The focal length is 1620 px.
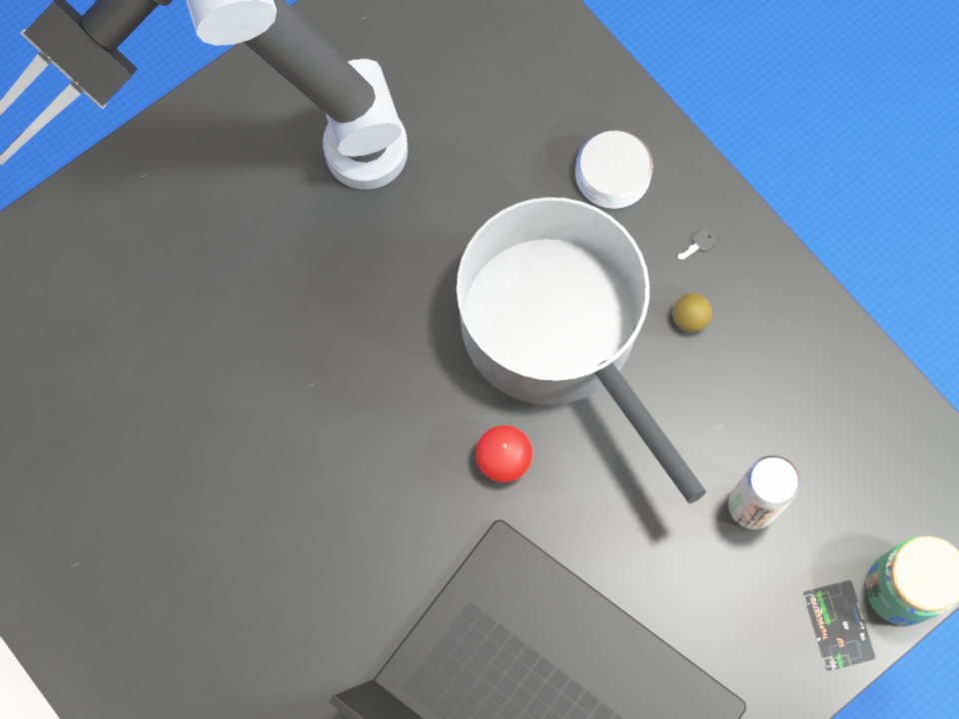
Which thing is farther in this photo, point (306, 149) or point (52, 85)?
point (52, 85)

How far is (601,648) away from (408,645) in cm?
20.2

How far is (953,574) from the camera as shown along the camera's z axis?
1.611 meters

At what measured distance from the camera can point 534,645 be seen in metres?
1.690

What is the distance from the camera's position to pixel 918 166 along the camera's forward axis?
112.27 inches

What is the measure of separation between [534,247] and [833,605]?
1.663ft

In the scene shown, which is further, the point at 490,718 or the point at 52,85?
the point at 52,85

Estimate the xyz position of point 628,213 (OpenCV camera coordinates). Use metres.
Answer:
(0.169, -0.165, 1.836)

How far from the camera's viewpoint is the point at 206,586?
1.719 m

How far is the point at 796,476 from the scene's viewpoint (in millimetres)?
1616

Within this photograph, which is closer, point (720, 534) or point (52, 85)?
point (720, 534)

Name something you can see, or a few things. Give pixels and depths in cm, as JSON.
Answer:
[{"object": "pot", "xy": [560, 313], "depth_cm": 179.9}, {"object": "card", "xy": [839, 625], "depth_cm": 170.8}]

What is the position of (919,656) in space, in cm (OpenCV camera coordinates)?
(70.9, 47.9, 261.7)

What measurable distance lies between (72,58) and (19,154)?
1.414 metres

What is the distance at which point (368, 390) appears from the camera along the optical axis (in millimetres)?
1778

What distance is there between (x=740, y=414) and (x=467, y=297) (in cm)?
32.7

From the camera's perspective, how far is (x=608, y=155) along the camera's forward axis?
5.962 ft

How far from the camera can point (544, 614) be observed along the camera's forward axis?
5.575 feet
